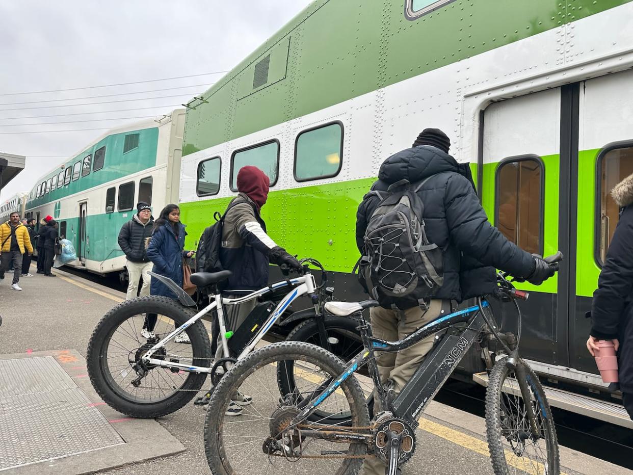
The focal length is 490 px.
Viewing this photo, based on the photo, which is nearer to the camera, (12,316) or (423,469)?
(423,469)

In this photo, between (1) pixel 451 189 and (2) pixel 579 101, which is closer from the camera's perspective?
(1) pixel 451 189

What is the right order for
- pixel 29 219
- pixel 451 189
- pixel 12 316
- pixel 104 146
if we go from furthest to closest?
pixel 29 219 > pixel 104 146 > pixel 12 316 > pixel 451 189

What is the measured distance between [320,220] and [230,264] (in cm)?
167

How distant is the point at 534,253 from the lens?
11.5 feet

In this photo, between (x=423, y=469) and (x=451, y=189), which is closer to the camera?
(x=451, y=189)

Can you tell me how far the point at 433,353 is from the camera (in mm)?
2365

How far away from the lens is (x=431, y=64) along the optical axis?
159 inches

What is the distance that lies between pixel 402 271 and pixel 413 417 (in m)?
0.70

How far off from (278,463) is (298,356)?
2.00ft

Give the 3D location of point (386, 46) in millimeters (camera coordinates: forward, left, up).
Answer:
(4504, -640, 1759)

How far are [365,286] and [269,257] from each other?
85 centimetres

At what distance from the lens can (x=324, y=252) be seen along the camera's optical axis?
4922 millimetres

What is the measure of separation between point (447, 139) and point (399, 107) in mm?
1809

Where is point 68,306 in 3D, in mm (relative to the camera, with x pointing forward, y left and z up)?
(7918, 4008, -1116)

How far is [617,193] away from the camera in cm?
215

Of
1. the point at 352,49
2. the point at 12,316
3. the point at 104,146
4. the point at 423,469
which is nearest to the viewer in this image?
the point at 423,469

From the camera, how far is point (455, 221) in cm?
231

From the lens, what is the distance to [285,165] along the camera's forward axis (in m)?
5.59

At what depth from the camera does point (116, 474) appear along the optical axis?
101 inches

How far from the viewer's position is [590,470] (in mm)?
2768

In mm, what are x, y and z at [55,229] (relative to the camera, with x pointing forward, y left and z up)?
(15023, 7995, 258)

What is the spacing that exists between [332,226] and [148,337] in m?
2.16
